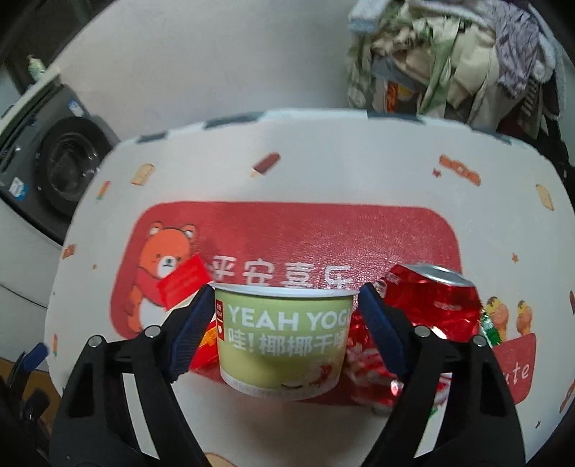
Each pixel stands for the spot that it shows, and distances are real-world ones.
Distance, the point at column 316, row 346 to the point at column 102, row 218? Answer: roughly 388 mm
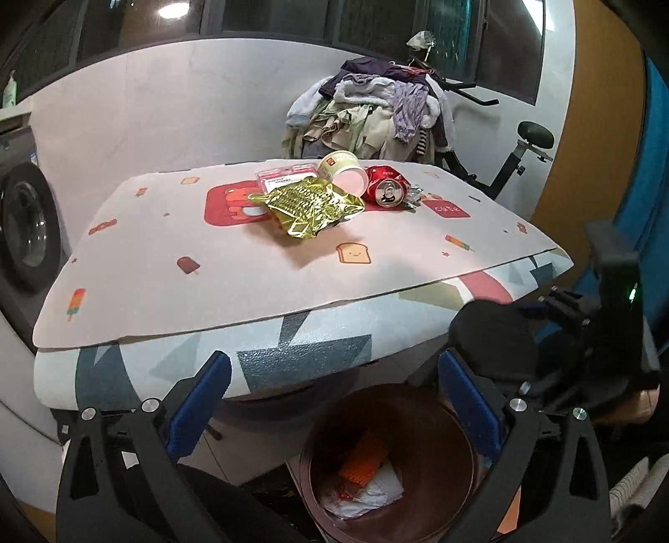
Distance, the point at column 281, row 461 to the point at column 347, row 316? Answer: roughly 507 mm
